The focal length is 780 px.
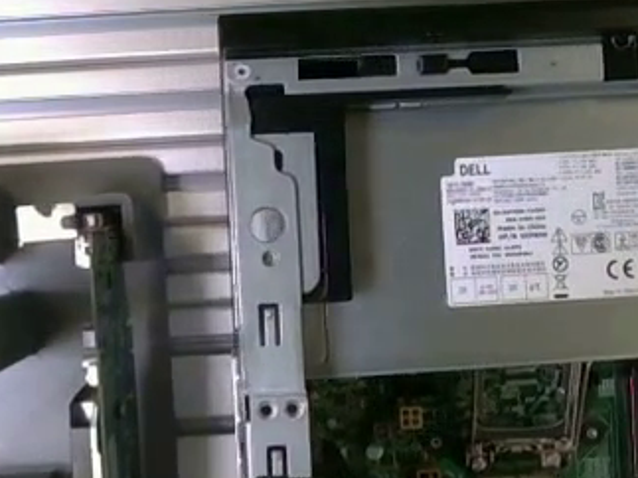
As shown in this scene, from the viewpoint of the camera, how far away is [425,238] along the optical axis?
0.23 meters

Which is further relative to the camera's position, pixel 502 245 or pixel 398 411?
pixel 398 411

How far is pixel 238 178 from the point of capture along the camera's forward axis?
20.7 cm

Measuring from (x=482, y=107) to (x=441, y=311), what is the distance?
60 mm

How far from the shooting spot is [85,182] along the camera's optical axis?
363mm

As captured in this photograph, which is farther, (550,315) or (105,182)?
(105,182)

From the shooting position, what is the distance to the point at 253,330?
0.21 meters

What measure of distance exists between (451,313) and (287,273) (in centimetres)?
5.2

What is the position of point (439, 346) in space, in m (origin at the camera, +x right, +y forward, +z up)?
(0.034, 0.228, -0.031)

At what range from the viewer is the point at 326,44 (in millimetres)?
215

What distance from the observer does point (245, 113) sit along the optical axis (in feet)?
0.69

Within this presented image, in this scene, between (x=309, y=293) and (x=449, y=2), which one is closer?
(x=309, y=293)

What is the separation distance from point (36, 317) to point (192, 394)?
8.3 centimetres

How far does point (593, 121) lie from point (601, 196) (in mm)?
22

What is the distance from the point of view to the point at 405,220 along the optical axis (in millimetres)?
228

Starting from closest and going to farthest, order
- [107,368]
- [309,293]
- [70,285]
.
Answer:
[309,293]
[107,368]
[70,285]

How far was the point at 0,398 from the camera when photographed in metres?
0.36

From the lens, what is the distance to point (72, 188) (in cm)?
36.2

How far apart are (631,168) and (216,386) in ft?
0.71

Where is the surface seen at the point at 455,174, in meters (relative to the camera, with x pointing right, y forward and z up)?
(0.038, 0.230, 0.018)

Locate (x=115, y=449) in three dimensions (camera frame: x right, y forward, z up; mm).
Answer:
(-82, 306, -85)

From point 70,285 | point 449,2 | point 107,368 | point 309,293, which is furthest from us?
point 449,2

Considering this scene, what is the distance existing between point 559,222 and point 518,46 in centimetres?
5.1
